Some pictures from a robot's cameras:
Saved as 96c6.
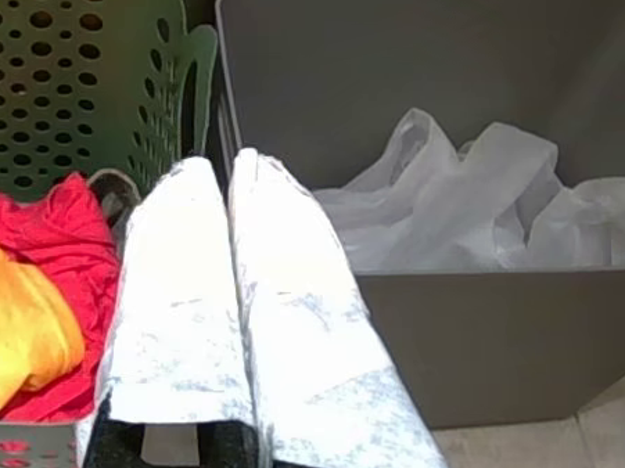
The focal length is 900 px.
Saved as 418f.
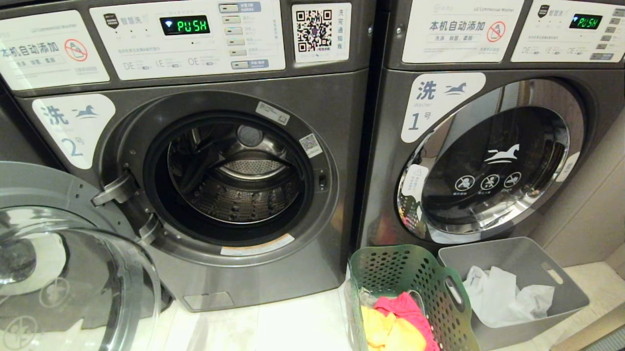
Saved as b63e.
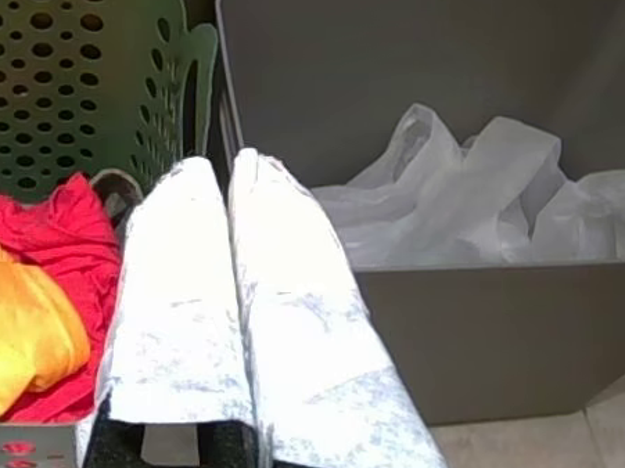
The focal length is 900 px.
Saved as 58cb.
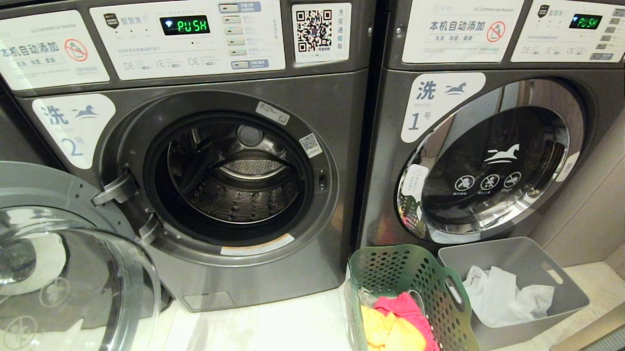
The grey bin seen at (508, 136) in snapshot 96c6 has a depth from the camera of 80.6 centimeters.
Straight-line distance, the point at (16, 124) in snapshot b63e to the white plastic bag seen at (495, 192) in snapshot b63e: 39.7 centimeters.
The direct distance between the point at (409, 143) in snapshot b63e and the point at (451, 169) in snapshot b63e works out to 5.2 centimeters.
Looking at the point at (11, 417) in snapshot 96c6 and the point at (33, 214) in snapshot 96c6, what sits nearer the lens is the point at (11, 417) in snapshot 96c6.
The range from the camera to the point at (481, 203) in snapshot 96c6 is 69.2 centimeters.
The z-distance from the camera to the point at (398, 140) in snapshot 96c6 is 80.9 centimeters.
